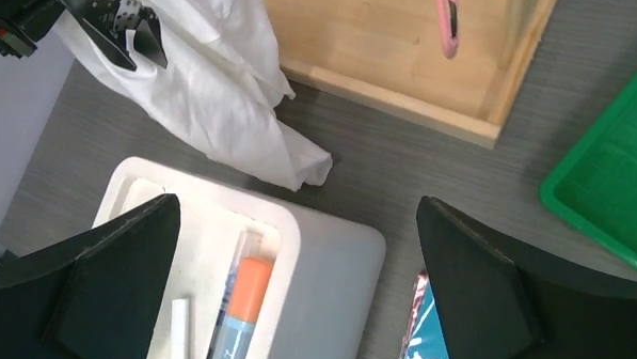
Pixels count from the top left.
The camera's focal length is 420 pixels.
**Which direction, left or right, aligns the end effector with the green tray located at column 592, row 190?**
right

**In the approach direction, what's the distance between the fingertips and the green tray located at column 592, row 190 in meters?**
0.166 m

